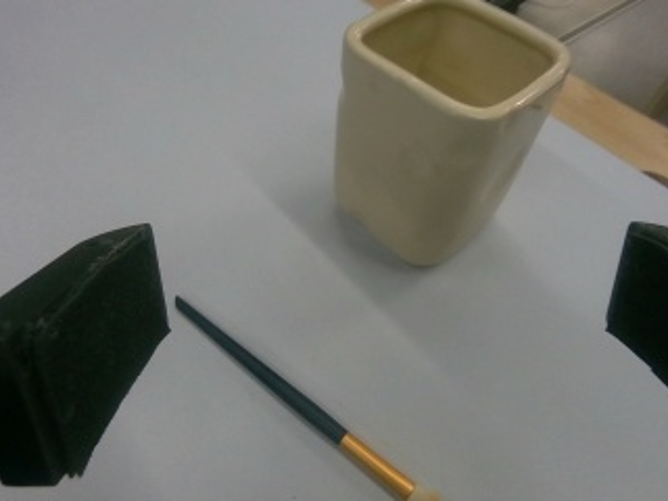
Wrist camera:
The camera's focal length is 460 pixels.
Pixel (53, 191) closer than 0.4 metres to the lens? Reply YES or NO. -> YES.
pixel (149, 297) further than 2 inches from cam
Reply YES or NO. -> YES.
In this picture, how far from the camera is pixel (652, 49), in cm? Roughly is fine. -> About 174 centimetres.
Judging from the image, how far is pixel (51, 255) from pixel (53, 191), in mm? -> About 49 millimetres.
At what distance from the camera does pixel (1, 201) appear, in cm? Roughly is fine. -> About 27 centimetres.
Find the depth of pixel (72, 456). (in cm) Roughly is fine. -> About 6 centimetres.
